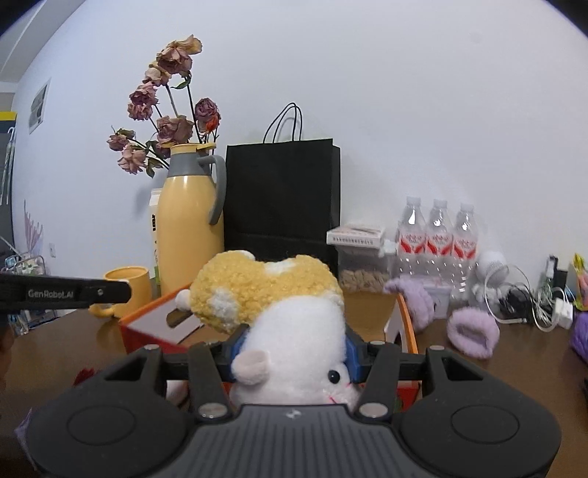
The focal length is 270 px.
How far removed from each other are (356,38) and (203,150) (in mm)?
482

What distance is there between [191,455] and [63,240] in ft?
5.296

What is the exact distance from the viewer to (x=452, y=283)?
1.754ft

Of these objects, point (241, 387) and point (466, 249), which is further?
point (466, 249)

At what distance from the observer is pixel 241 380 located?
9.0cm

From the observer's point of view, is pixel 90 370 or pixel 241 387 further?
pixel 90 370

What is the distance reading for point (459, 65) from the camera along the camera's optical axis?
1.427 feet

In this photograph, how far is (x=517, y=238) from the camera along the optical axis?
0.495 m

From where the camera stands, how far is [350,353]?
0.104m

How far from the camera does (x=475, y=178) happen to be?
504mm

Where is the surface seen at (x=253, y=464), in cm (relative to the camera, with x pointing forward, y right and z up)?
(4.0, -0.8, -3.6)

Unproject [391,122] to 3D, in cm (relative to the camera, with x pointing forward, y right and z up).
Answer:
(53.7, 22.4, 32.8)

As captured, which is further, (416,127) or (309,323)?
(416,127)

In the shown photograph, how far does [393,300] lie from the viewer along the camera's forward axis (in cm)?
40.4

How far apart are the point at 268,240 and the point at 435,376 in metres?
0.528

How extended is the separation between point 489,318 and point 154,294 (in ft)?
2.140

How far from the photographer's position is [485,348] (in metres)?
0.322
